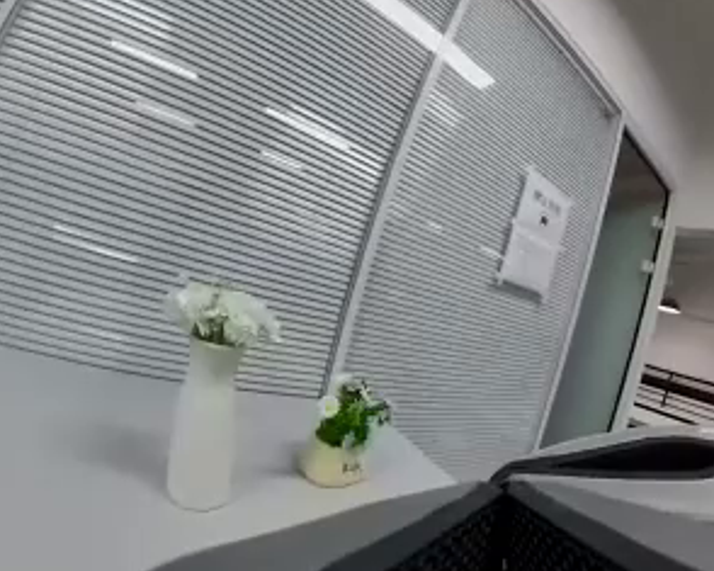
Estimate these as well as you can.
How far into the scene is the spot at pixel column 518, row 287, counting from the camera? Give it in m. 1.429 m.
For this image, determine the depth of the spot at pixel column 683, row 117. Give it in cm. 188.7 cm.
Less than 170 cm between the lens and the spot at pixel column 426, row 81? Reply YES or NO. YES.
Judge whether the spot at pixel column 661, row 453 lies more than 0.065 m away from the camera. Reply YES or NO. YES.
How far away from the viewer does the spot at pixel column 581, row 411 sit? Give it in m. 2.155 m.
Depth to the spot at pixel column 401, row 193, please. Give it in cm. 117.3 cm.
